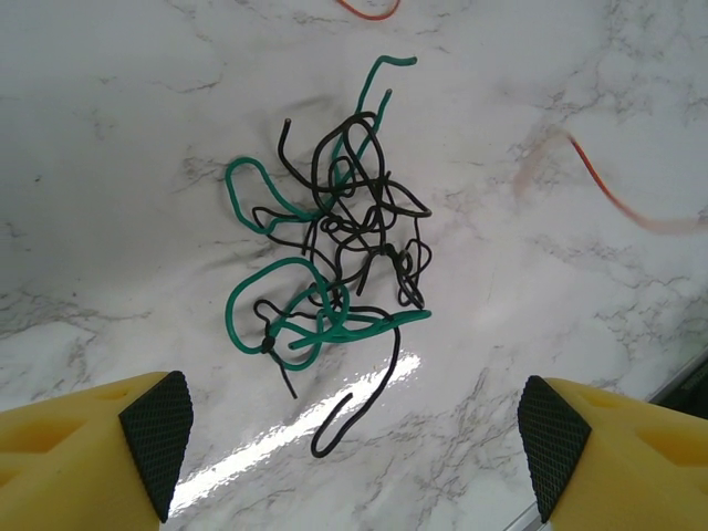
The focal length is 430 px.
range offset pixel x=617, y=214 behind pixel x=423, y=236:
0.073 m
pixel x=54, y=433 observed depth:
0.073 m
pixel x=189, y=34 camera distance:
0.195 m
